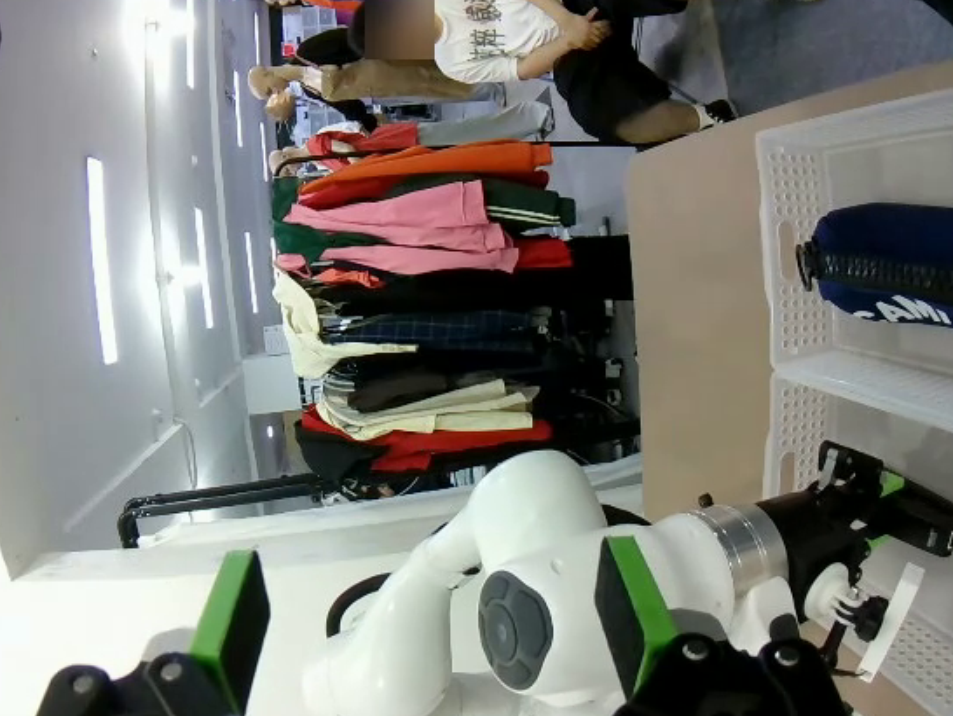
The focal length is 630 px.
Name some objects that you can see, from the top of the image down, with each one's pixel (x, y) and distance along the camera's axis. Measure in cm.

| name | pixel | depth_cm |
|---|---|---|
| orange garment | [386, 137] | 314.5 |
| orange garment | [484, 158] | 180.8 |
| red garment | [346, 192] | 182.2 |
| pink garment | [452, 215] | 173.8 |
| red garment | [533, 252] | 185.6 |
| pink garment | [388, 257] | 178.0 |
| pink garment | [295, 264] | 193.1 |
| orange garment | [330, 276] | 185.8 |
| cream garment | [311, 357] | 196.6 |
| cream garment | [486, 406] | 199.2 |
| red garment | [405, 451] | 207.7 |
| black clothing rack | [306, 484] | 209.8 |

